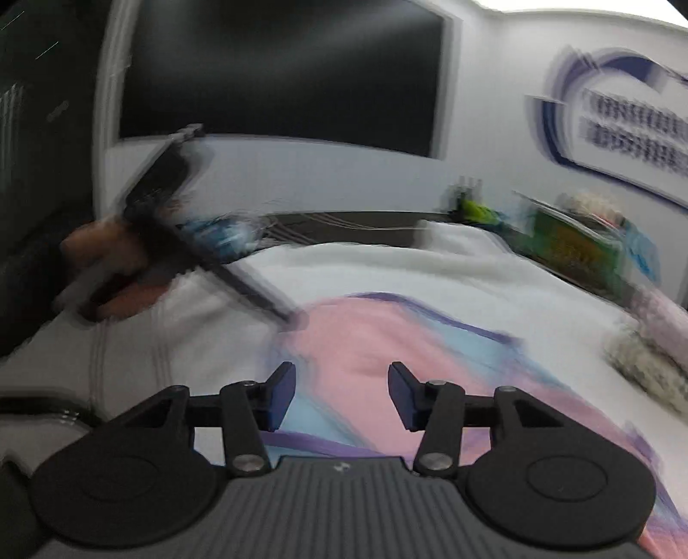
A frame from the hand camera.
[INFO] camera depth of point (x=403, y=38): 184.7 cm
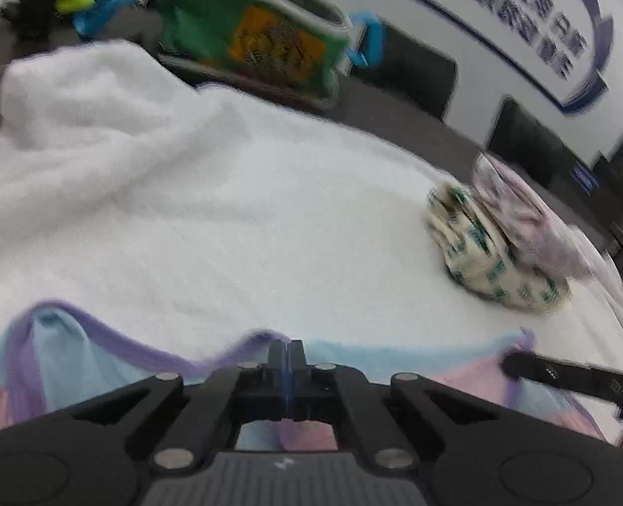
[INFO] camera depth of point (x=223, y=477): 5.3 cm
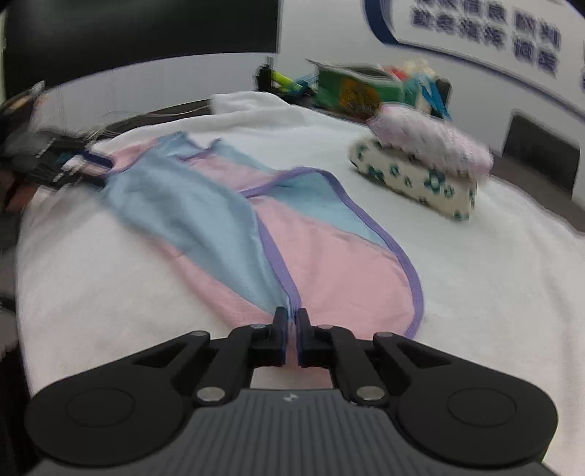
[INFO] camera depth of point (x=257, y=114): 51.9 cm
